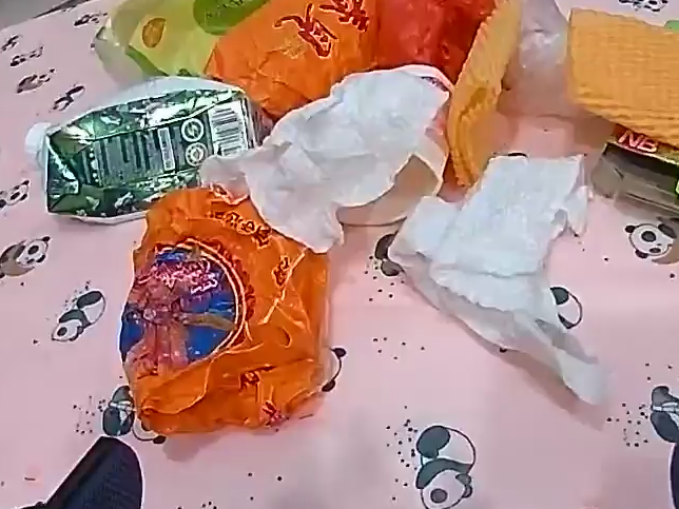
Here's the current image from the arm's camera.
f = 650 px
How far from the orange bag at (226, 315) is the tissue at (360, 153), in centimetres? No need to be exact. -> 9 cm.
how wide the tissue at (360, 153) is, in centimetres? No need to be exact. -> 6 cm.
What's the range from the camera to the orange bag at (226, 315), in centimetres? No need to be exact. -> 26 cm.
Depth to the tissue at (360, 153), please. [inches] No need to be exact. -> 11 in.
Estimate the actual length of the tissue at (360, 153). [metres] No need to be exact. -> 0.09 m.
